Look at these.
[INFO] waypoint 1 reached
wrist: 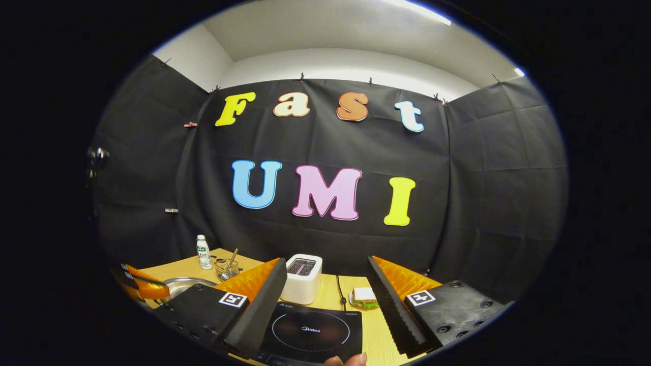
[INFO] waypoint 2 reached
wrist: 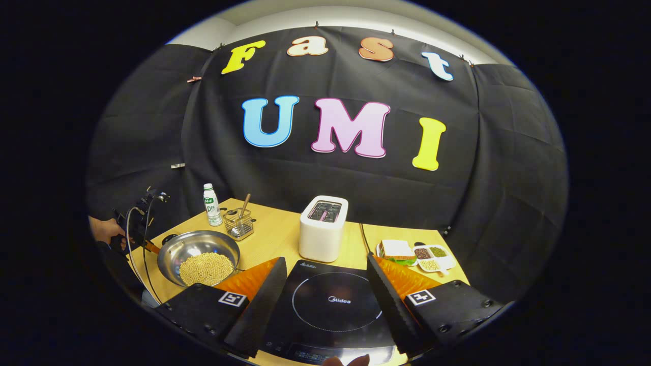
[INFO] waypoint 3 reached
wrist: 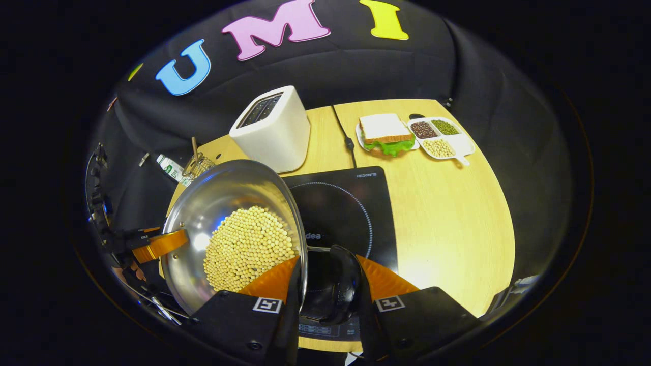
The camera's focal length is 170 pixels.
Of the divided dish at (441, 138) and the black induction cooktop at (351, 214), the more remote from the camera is the divided dish.
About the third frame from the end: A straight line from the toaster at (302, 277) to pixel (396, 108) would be 121.2 centimetres long.
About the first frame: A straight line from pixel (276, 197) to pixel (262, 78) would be 122.0 centimetres long.
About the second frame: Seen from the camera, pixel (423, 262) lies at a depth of 43.0 centimetres.
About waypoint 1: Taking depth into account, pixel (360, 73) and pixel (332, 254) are 158.8 centimetres apart.
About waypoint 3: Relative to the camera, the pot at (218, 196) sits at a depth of 21.5 centimetres.
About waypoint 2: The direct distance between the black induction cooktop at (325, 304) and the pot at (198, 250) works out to 42.3 centimetres.
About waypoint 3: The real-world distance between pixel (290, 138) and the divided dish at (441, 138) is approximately 36.0 centimetres.
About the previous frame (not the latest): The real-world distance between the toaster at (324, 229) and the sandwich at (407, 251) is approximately 30.1 centimetres.
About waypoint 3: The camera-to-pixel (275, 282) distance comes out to 8.8 centimetres.
